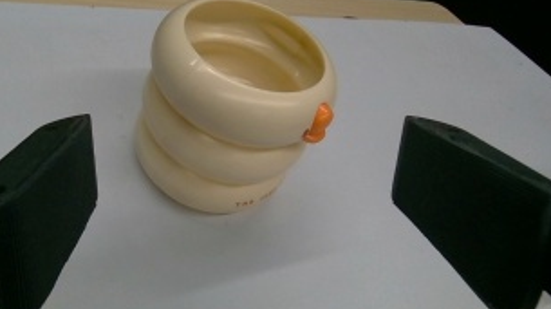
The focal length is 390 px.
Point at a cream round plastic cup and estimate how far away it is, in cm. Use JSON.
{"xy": [242, 69], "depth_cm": 26.6}
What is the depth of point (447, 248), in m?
0.088
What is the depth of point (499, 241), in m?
0.075
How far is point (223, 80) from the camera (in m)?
0.181
